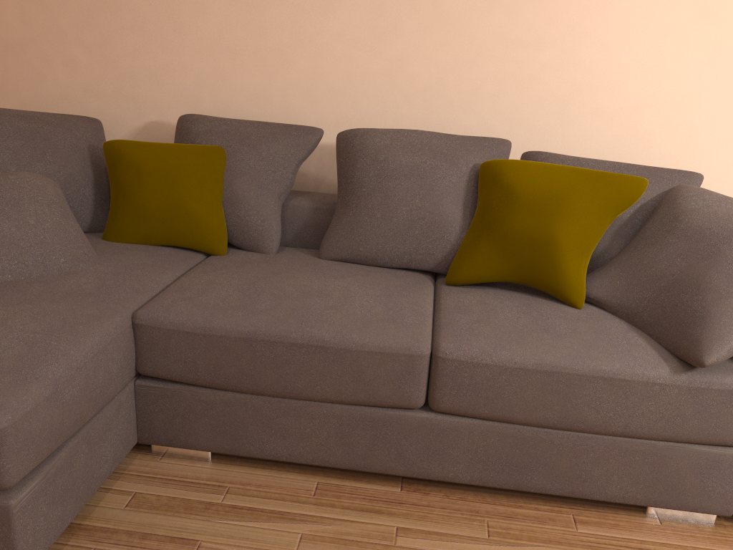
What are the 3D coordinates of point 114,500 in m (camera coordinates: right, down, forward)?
(-0.81, 0.72, 2.03)

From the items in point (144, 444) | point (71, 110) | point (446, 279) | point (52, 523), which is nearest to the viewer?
point (52, 523)

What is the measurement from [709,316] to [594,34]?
1637 millimetres

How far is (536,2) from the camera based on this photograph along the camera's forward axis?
117 inches

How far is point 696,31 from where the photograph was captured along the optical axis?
2929mm

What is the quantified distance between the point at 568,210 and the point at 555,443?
0.83 m

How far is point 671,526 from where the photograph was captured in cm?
208

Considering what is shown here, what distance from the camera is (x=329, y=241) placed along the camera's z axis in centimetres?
275

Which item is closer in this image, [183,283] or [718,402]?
[718,402]

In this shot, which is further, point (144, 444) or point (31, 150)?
point (31, 150)

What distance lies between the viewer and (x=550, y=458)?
2.07 meters

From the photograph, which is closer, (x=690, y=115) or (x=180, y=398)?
(x=180, y=398)

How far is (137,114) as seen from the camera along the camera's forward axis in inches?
132

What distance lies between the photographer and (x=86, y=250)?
2436 mm

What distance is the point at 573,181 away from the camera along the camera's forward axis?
94.5 inches

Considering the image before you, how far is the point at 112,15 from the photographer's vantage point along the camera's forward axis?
322 cm

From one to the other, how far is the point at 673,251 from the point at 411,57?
1.60 metres

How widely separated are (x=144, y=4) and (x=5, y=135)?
3.31 feet

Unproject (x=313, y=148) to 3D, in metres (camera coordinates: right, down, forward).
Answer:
(-0.24, -0.59, 2.95)

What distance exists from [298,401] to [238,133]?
140cm

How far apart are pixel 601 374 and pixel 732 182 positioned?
176 centimetres

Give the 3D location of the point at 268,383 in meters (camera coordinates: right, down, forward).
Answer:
(-0.32, 0.36, 2.09)

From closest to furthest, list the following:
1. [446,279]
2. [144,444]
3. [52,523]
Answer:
[52,523]
[144,444]
[446,279]
